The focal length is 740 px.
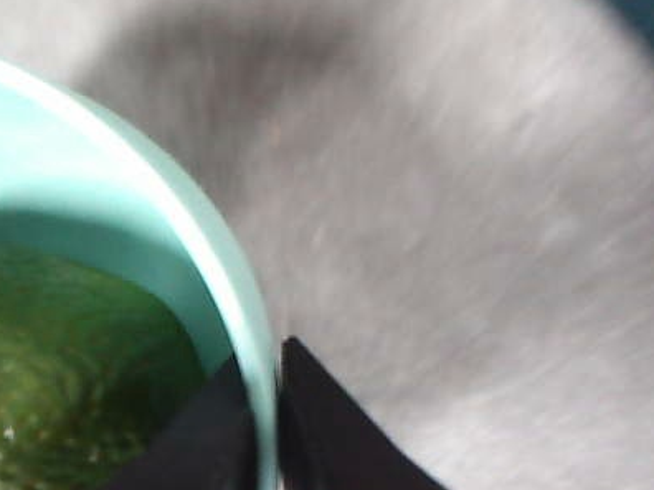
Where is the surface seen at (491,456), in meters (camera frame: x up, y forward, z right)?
(-0.051, 0.190, 0.040)

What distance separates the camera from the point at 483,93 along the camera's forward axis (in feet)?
0.565

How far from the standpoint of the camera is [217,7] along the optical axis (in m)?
0.175

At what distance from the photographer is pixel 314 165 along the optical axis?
0.180m

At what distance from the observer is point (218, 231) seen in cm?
11.2

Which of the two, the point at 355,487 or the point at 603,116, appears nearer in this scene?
the point at 355,487

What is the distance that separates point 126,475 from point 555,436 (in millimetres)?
131

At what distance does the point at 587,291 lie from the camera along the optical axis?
179 millimetres

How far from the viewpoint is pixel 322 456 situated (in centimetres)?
8.7

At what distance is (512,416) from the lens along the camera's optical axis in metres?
0.187

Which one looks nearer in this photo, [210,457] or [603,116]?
[210,457]

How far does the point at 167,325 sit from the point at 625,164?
107mm

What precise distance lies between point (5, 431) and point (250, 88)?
0.319 feet

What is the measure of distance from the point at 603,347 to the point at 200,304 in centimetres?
9.5

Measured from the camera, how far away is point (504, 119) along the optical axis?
6.81 inches

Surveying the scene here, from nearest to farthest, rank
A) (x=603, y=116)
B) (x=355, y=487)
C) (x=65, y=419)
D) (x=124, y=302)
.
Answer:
(x=355, y=487) < (x=65, y=419) < (x=124, y=302) < (x=603, y=116)

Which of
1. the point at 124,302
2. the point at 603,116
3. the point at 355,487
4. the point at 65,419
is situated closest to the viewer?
the point at 355,487

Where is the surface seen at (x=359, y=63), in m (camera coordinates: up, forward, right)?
(0.043, 0.174, 0.008)

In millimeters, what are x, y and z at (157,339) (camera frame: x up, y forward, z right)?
(-18, 141, -32)

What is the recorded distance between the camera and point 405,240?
0.596 feet

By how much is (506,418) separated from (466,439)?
1.1cm

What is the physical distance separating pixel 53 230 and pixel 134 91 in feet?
0.156
